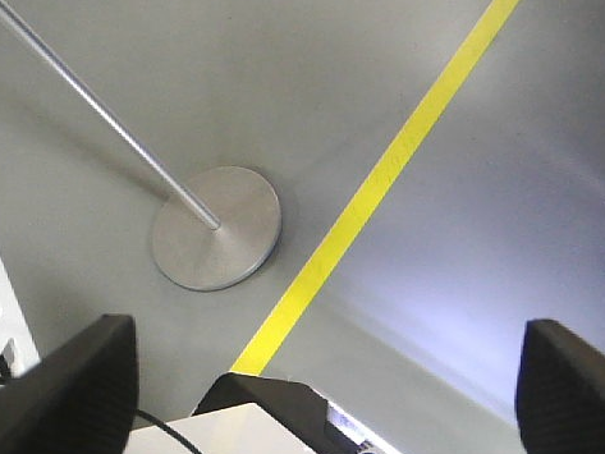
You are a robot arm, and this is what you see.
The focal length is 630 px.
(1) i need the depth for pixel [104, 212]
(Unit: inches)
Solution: 56
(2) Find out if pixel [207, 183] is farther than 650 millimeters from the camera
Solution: Yep.
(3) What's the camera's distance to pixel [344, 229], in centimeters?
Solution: 122
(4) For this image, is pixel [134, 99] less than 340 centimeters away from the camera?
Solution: Yep.
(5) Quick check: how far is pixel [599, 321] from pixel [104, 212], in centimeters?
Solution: 101
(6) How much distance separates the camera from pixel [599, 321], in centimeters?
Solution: 99
